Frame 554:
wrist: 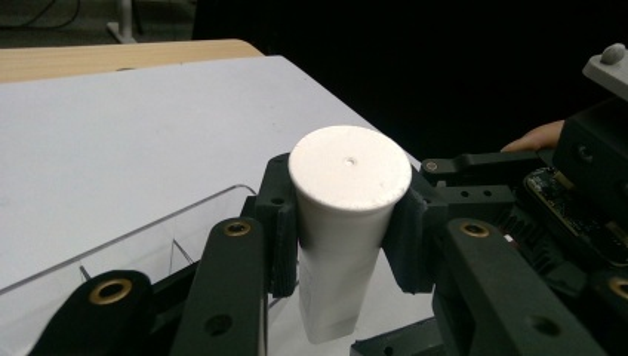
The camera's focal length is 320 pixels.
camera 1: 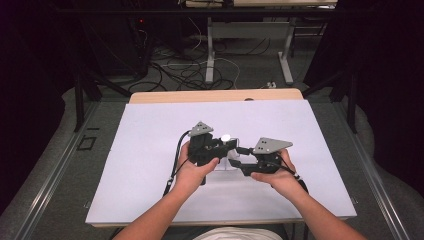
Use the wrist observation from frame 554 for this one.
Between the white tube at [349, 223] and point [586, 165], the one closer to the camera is the white tube at [349, 223].
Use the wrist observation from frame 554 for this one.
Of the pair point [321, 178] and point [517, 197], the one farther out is point [517, 197].
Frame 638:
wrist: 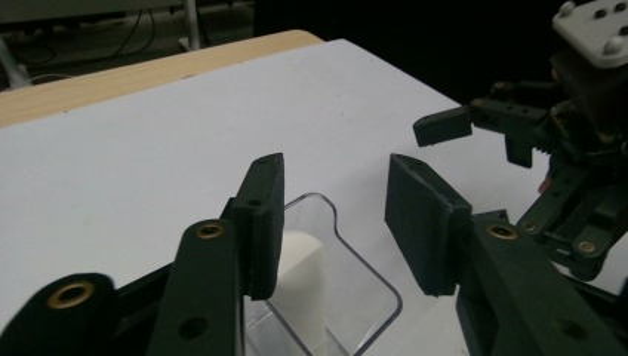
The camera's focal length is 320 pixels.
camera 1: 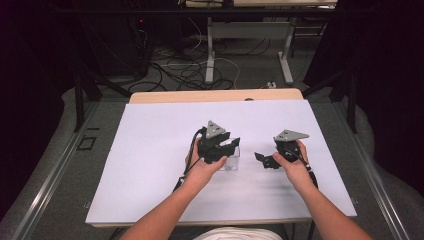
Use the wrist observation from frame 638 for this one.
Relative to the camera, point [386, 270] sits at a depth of 24.0 cm.
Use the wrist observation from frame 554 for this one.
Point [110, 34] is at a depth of 148.3 cm.
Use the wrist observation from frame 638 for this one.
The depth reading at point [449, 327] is 21.6 cm.
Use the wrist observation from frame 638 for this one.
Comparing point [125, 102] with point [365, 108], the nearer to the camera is point [125, 102].
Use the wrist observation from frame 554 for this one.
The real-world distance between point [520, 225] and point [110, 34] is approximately 182.8 cm.
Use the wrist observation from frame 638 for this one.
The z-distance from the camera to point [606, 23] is 15.8 cm.
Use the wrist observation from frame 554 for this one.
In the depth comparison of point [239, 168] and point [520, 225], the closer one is point [520, 225].
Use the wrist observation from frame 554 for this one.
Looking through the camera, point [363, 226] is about 8.6 cm away.
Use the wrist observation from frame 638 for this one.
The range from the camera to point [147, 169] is 27.2 cm.
